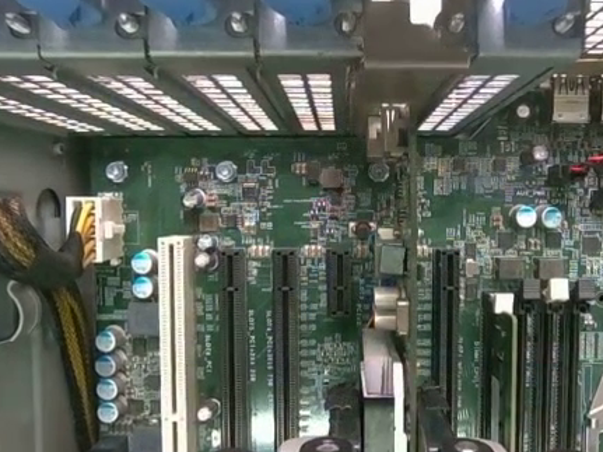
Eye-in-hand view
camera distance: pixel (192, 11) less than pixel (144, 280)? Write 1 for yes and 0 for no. 1
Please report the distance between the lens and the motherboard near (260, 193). 0.217 m
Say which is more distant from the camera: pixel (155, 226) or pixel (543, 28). pixel (155, 226)
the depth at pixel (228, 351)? 0.214 m
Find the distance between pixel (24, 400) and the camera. 0.191 m
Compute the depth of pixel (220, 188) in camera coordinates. 0.218 m
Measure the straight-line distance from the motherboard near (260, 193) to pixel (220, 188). 0.016 m
